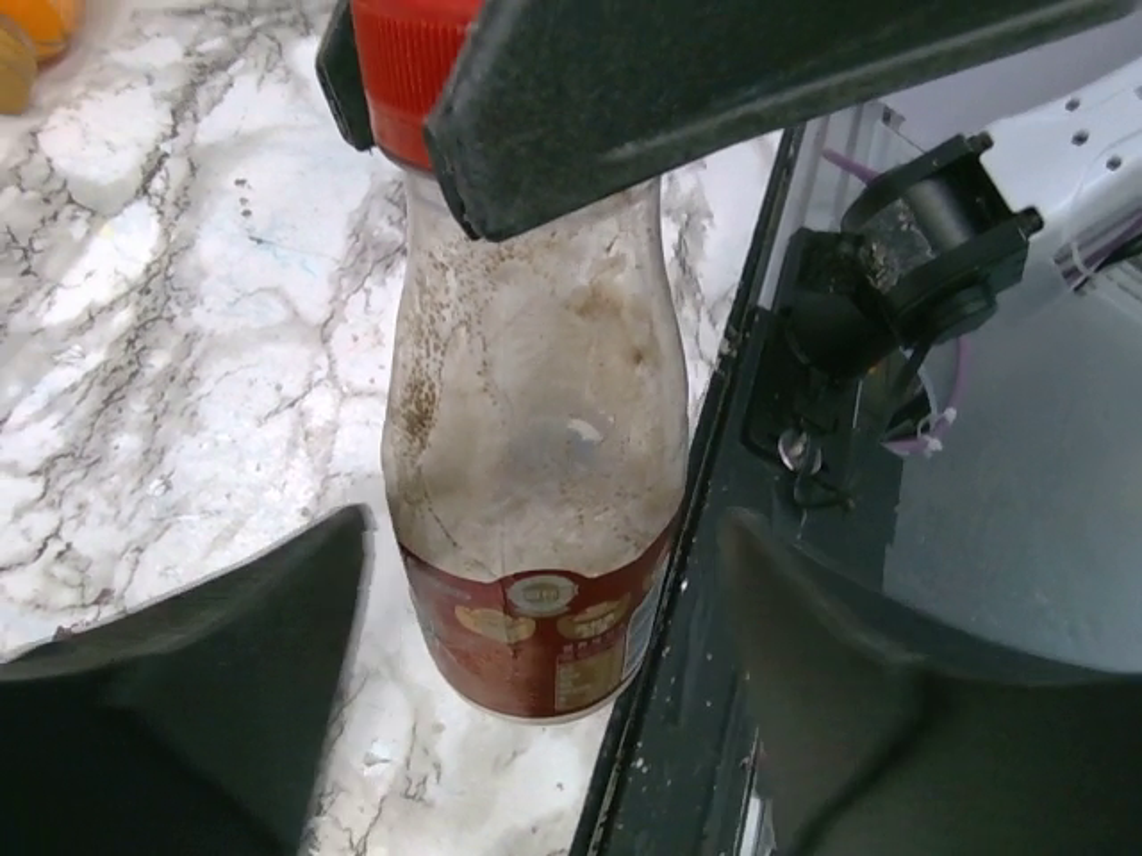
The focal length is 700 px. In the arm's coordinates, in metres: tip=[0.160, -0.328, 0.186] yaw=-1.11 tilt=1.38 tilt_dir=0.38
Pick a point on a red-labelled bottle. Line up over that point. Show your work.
Red-labelled bottle: at (537, 441)
Spot straight below the gripper: (545, 525)
Error right in the picture: about -0.015 m
Error up in the picture: about 0.000 m
Picture right, in the arm's axes = (cos(yaw), sin(yaw)) = (cos(-1.11), sin(-1.11)) = (0.445, -0.896)
Picture up, in the arm's axes = (-sin(yaw), cos(yaw)) = (0.896, 0.445)
Move = error right * picture right + error up * picture up = -0.015 * (0.445, -0.896) + 0.000 * (0.896, 0.445) = (-0.007, 0.013) m
Goal = tip + move = (0.160, -0.328) + (-0.007, 0.013) = (0.153, -0.315) m
Length of the move = sqrt((-0.007)^2 + 0.013^2) = 0.015 m
Lined up already (within 0.02 m)? 0.015 < 0.02, so yes
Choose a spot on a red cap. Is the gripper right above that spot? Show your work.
Red cap: at (411, 40)
Spot straight below the gripper: (545, 525)
Error right in the picture: about -0.047 m
Error up in the picture: about 0.019 m
Picture right, in the arm's axes = (cos(yaw), sin(yaw)) = (cos(-1.11), sin(-1.11)) = (0.445, -0.896)
Picture up, in the arm's axes = (-sin(yaw), cos(yaw)) = (0.896, 0.445)
Move = error right * picture right + error up * picture up = -0.047 * (0.445, -0.896) + 0.019 * (0.896, 0.445) = (-0.004, 0.051) m
Goal = tip + move = (0.160, -0.328) + (-0.004, 0.051) = (0.156, -0.277) m
Length of the move = sqrt((-0.004)^2 + 0.051^2) = 0.051 m
Lined up (within 0.02 m)? 0.051 >= 0.02, so no
